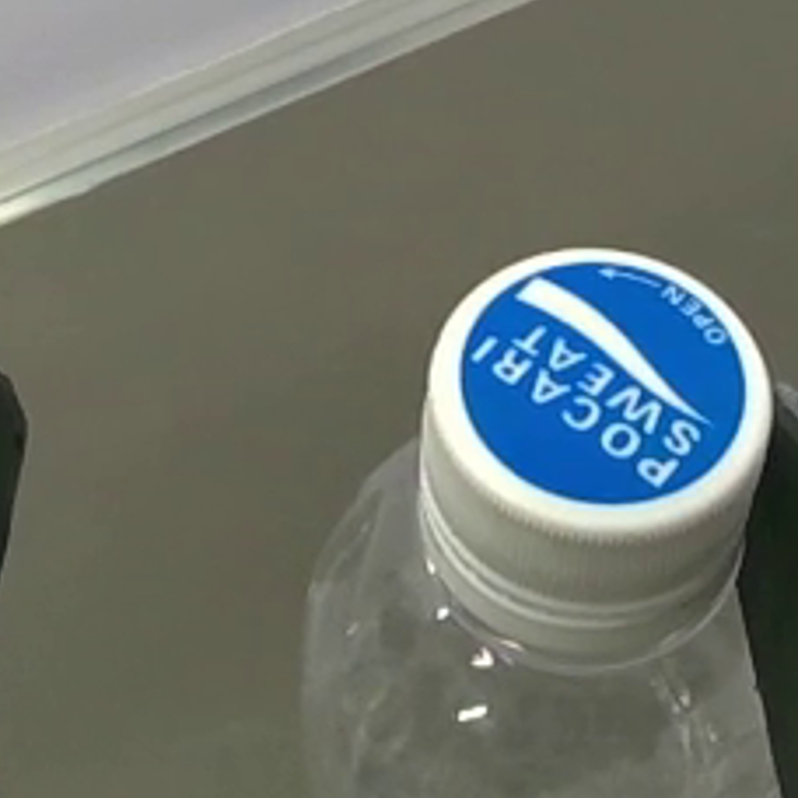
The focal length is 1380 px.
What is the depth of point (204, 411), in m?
0.37
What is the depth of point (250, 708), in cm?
31.7
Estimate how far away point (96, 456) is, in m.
0.36
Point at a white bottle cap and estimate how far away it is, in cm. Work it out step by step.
Pixel: (593, 439)
Opposite edges: (564, 652), (621, 253)
Span in pixels = sqrt((621 - 564)**2 + (652 - 253)**2) = 403 px
Real span ~ 3.5 cm
Distance from the camera = focal length * real span / span in pixels = 1380 * 3.5 / 403 = 12.0 cm
